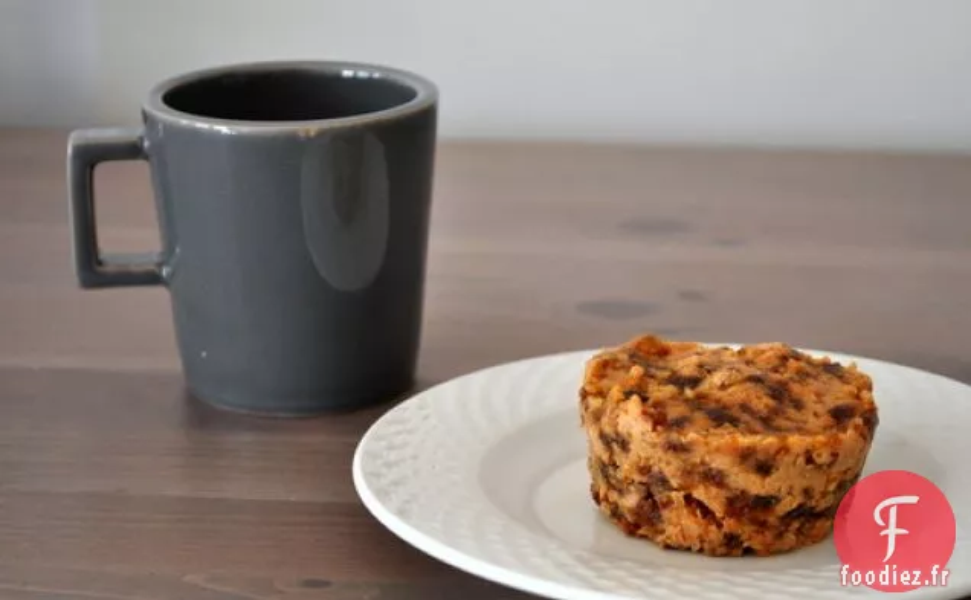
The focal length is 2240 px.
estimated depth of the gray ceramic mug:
632 mm.
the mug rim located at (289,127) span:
86 mm.
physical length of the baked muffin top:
73 mm.
